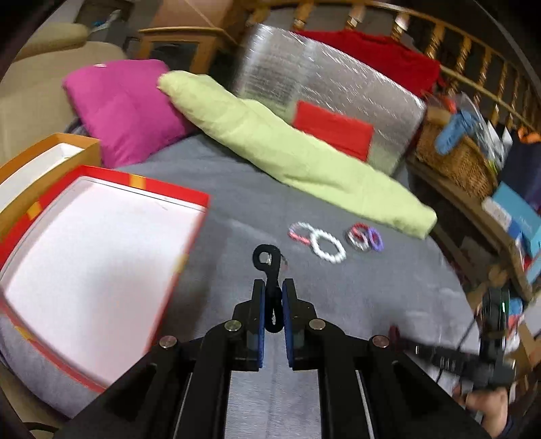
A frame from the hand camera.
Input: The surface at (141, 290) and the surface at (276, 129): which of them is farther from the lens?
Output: The surface at (276, 129)
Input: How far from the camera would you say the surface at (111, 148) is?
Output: 0.293 m
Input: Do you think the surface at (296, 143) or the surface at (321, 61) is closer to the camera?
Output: The surface at (296, 143)
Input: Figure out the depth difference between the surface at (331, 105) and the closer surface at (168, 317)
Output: 0.695 m
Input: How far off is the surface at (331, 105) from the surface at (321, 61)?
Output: 0.240 m
